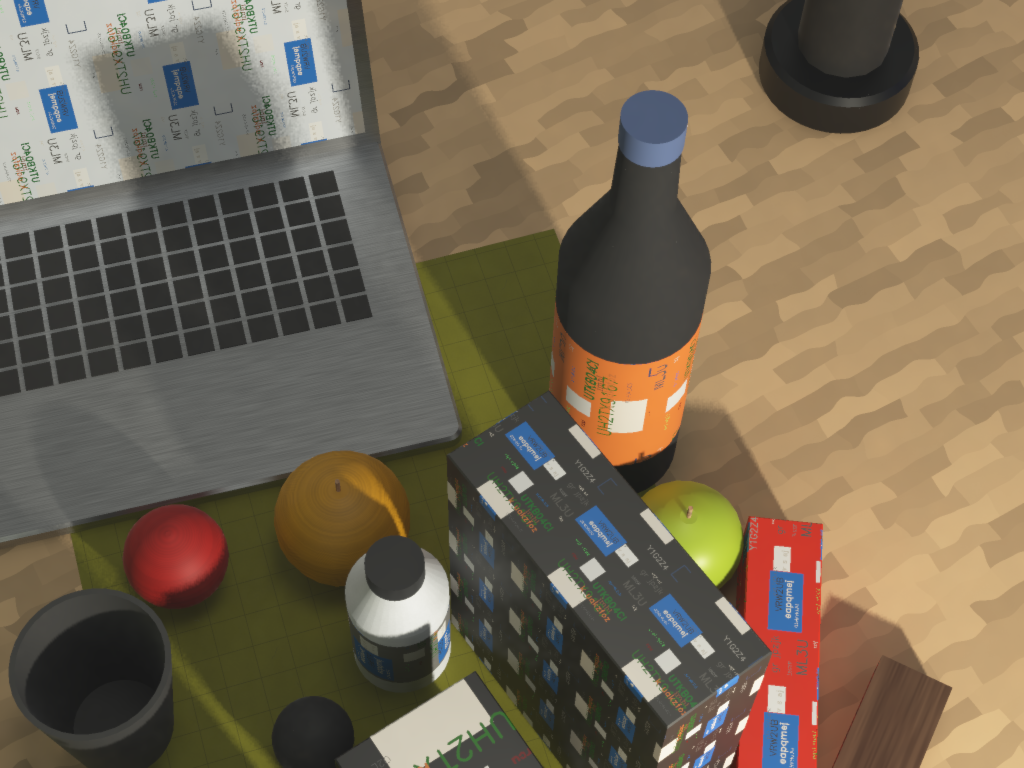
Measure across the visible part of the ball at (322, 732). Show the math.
Actual span ≈ 4.1 cm
Edge pixels: (272, 732), (353, 732)
Span in the image = 353 - 272 = 81 px
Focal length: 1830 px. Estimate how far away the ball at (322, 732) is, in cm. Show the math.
Depth = focal length * actual span / span in the image = 1830 * 4.1 / 81 = 92.6 cm
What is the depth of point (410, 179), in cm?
116.1
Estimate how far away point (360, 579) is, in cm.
92.4
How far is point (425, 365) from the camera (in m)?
1.078
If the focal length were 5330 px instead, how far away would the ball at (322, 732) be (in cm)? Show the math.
Depth = focal length * actual span / span in the image = 5330 * 4.1 / 81 = 269.8 cm
